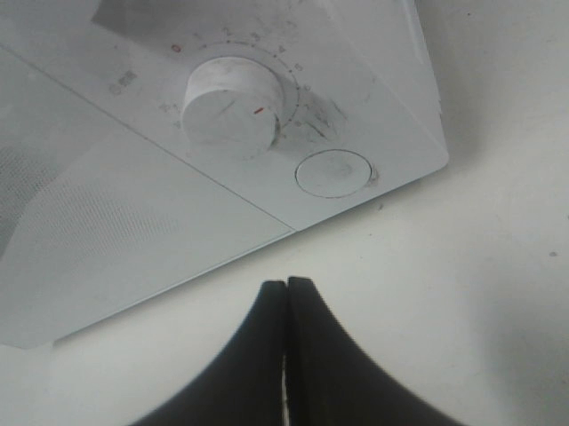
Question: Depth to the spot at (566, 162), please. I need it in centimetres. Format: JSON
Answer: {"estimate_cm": 18.9}

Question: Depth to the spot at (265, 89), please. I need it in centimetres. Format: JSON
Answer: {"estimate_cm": 15.5}

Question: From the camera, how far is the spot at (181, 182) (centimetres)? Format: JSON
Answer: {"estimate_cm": 21.6}

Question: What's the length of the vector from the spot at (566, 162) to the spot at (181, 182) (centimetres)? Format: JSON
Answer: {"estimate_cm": 17.1}

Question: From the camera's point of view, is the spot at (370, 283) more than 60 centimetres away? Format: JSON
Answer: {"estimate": false}

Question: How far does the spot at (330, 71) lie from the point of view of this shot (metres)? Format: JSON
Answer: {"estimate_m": 0.162}

